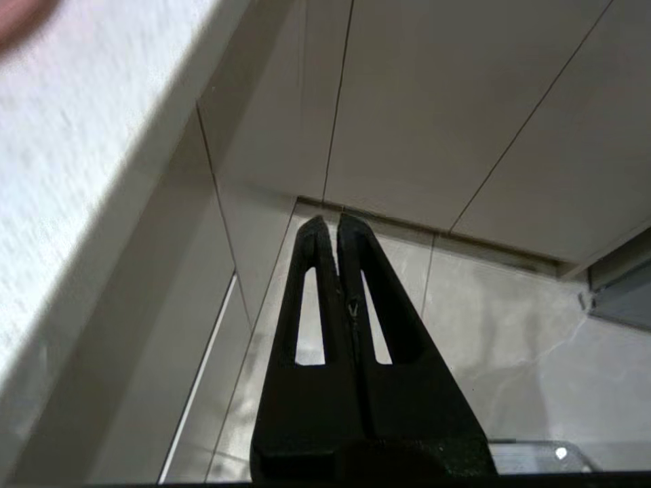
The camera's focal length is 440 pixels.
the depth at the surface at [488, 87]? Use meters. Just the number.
0.709
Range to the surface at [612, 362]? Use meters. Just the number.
1.087
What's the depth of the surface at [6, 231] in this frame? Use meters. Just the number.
0.193
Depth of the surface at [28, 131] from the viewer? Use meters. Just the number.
0.215
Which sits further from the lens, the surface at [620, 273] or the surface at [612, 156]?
surface at [620, 273]
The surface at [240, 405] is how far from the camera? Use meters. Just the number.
0.965
